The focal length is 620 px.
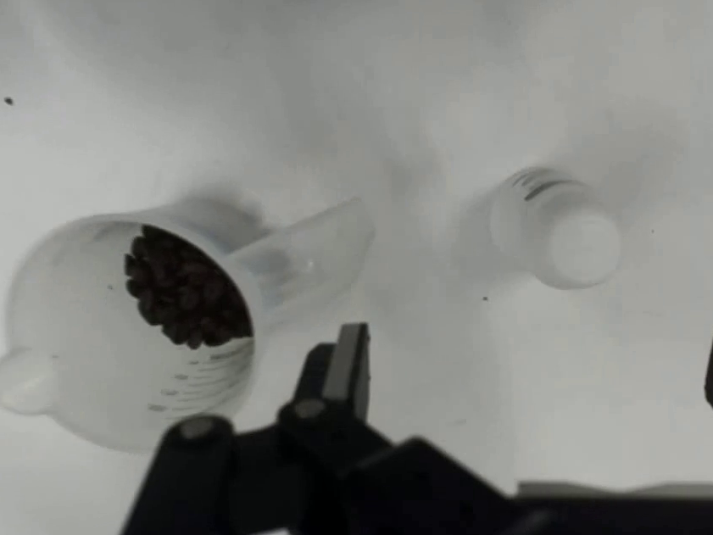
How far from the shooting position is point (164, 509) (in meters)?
0.093

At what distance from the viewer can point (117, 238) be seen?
0.264 m

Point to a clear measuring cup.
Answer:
(80, 301)

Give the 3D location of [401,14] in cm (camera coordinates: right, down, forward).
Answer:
(1.9, -10.3, 25.6)

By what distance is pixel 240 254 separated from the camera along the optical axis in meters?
0.206

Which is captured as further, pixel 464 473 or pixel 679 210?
pixel 679 210

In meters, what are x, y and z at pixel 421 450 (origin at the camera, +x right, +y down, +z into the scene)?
(0.010, 0.029, 0.097)

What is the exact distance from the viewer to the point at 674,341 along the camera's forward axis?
275 millimetres

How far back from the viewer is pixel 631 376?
0.922ft

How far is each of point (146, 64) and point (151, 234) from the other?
0.072 m

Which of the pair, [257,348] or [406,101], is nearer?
[257,348]

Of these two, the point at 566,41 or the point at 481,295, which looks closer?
the point at 566,41

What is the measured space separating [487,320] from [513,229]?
6.6 centimetres

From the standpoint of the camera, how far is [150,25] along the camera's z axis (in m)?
0.270

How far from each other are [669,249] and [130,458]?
0.918 ft

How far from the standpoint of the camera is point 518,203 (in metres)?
0.232

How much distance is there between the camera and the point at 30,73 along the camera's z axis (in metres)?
0.282

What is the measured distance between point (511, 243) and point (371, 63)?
0.096 metres

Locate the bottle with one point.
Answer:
(549,226)
